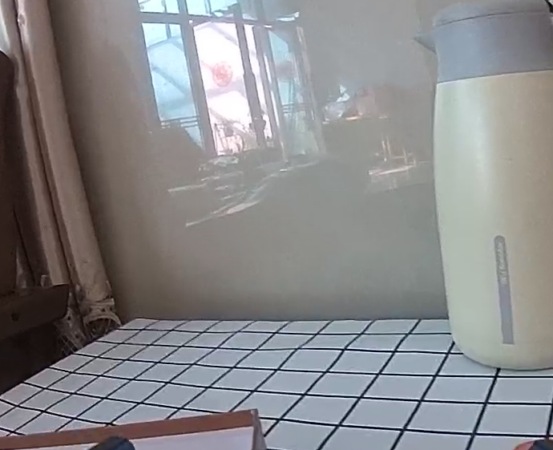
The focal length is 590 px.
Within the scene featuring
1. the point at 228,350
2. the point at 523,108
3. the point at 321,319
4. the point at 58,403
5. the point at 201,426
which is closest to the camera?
the point at 201,426

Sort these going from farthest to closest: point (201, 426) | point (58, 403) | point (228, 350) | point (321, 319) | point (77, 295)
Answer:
1. point (77, 295)
2. point (321, 319)
3. point (228, 350)
4. point (58, 403)
5. point (201, 426)

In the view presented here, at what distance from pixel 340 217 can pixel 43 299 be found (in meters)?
0.383

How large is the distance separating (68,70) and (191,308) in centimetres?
36.5

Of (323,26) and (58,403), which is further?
(323,26)

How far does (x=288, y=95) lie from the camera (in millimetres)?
612

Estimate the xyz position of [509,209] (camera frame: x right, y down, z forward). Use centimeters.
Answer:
(15.6, -1.3, 38.3)

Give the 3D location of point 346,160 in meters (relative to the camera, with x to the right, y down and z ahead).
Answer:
(0.069, -0.064, 0.593)

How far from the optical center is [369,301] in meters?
0.610

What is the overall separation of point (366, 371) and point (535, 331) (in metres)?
0.139

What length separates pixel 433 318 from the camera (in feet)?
1.888

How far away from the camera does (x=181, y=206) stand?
2.337 ft

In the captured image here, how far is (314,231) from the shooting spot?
627 mm

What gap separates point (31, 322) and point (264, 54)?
0.411 meters

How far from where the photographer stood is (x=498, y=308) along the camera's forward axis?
396mm

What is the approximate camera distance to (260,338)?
0.588 meters

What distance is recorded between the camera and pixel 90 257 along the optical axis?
0.768 meters

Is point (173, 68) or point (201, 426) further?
point (173, 68)

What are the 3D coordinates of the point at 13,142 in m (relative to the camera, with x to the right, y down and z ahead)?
(-0.353, -0.118, 0.744)

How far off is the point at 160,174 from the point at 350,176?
0.247 m

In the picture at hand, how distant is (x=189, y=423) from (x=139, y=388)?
0.193 metres

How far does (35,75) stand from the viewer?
725 millimetres
